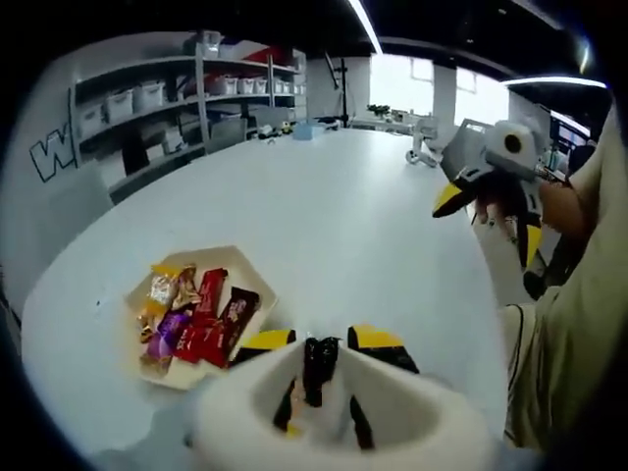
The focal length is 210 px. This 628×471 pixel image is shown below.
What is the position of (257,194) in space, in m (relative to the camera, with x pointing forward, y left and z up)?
(0.487, 0.150, 0.103)

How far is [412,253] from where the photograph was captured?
0.979ft

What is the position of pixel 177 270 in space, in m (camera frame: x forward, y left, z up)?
(0.233, 0.193, -0.046)

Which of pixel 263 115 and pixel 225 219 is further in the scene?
pixel 263 115

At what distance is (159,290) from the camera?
0.663 feet

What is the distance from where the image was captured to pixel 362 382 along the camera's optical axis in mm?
69

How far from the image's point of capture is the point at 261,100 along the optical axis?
2.998 metres

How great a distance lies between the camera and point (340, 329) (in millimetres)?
203

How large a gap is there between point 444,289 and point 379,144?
3.251 feet

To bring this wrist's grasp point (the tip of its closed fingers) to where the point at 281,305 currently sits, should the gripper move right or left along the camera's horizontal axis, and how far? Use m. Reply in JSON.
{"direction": "left", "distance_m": 0.041}

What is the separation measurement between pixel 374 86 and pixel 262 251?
18.118 ft

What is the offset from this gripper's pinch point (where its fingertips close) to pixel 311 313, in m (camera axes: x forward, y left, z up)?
(0.097, 0.005, -0.036)

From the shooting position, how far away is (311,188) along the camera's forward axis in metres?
0.505

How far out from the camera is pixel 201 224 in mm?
383

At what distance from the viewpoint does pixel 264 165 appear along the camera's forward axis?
2.327 feet

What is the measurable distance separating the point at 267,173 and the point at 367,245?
444mm

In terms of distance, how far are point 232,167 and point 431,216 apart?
0.706m

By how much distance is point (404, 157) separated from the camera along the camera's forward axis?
80.9cm

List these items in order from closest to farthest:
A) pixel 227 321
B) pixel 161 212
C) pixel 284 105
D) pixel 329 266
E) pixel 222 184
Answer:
pixel 227 321
pixel 329 266
pixel 161 212
pixel 222 184
pixel 284 105

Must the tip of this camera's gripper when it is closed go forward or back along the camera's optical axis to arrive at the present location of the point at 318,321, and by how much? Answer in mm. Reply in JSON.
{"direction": "forward", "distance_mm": 89}

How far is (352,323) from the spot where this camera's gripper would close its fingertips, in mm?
103

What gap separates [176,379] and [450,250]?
1.383 ft

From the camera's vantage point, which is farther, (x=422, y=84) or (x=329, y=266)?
(x=422, y=84)

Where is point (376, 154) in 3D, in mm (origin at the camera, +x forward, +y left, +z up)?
(822, -250, 355)

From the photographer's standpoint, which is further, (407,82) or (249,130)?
(407,82)

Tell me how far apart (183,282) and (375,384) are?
0.251 meters

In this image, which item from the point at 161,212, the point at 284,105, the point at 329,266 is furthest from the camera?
the point at 284,105
